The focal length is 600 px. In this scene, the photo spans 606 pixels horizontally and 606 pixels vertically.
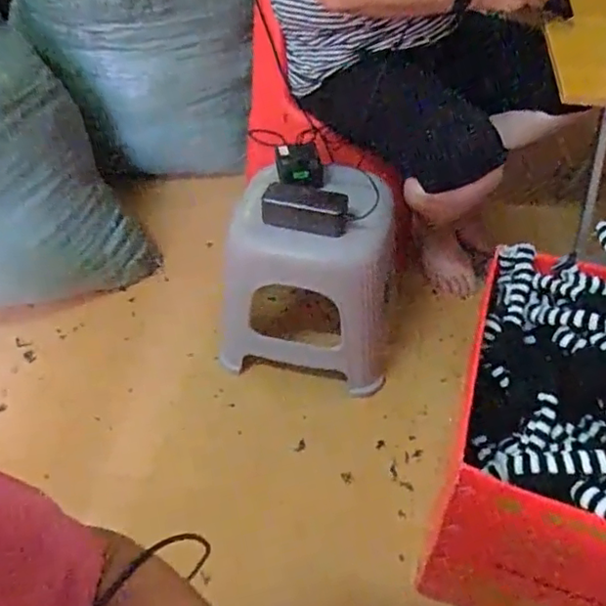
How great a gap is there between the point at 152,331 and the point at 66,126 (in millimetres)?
444

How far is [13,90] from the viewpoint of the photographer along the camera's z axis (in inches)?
43.95

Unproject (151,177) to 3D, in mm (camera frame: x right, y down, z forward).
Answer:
(-423, -353, 1670)

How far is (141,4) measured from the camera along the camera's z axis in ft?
4.433

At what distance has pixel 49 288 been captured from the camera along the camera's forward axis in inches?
49.78

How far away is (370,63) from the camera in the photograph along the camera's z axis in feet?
3.679

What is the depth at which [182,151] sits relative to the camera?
1592mm

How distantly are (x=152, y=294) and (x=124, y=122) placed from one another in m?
0.531

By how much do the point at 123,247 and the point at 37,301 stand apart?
0.686 ft

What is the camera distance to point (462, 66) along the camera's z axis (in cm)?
114.2

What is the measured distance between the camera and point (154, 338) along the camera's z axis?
1244 mm

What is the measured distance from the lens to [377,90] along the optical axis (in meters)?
1.175

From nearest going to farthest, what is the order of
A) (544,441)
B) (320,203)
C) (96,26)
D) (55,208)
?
1. (544,441)
2. (320,203)
3. (55,208)
4. (96,26)

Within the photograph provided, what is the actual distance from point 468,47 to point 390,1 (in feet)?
0.605

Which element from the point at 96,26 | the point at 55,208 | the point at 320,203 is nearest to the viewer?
the point at 320,203

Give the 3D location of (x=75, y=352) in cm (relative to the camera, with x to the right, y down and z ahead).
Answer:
(-47.2, 10.1, 126.1)

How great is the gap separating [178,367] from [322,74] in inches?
25.20

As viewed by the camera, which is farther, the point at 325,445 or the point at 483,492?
the point at 325,445

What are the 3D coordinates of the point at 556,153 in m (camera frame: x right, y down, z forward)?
(0.553, -0.325, 1.288)

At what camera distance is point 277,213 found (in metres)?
0.978

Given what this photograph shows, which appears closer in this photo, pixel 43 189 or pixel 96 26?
pixel 43 189

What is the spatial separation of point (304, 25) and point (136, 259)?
607 mm

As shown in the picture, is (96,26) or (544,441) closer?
(544,441)
